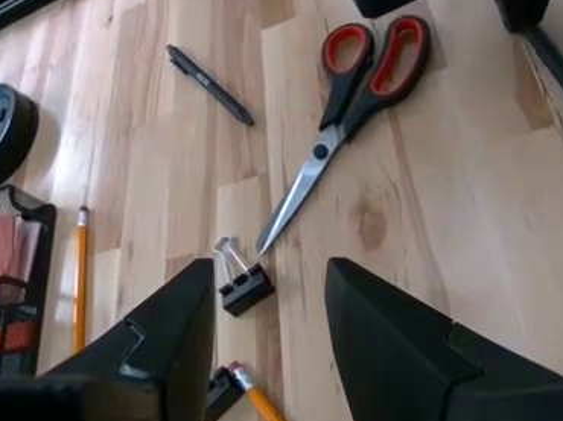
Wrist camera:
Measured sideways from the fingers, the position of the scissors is 2.7 inches right.
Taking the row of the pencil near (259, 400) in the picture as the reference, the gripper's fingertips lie above it.
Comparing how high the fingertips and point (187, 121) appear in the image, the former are lower.
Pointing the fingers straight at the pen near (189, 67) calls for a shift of 2.0 inches left and 0.6 inches up.
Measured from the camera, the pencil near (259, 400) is 11.3 inches away.
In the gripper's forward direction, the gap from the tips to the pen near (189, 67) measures 14.1 inches.
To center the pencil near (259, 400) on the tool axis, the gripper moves 0.2 inches right and 6.1 inches down.
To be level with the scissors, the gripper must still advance 9.9 inches.
